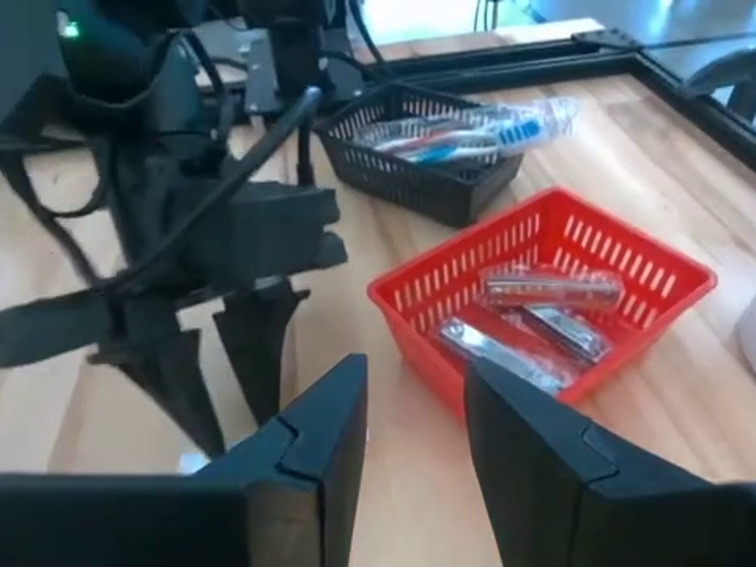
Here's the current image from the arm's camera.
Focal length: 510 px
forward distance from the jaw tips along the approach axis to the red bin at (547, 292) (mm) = 192
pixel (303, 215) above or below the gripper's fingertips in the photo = above
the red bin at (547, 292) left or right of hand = right
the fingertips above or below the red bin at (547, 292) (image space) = below
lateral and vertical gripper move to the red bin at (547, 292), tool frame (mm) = right by 92, then down by 56
